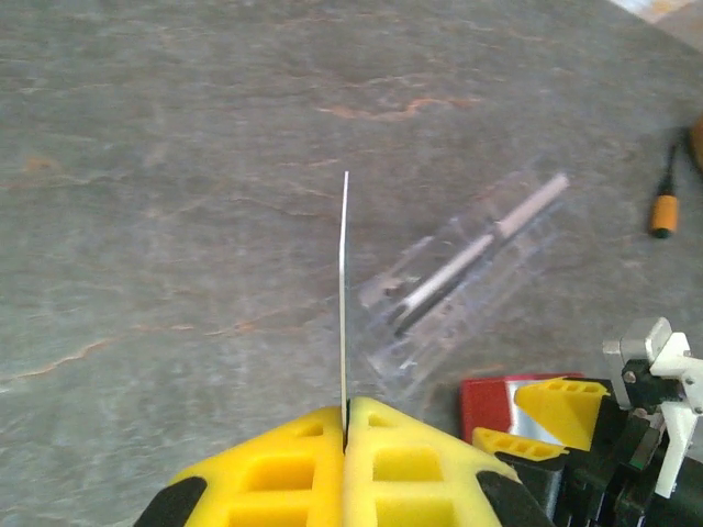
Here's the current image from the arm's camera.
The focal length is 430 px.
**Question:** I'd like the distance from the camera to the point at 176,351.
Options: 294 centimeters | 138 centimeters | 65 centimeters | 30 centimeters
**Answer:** 30 centimeters

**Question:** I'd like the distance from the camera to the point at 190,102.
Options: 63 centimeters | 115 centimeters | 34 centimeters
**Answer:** 34 centimeters

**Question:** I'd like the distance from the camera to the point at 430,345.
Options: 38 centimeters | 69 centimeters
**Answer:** 38 centimeters

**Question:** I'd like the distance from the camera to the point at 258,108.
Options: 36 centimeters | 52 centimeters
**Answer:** 36 centimeters

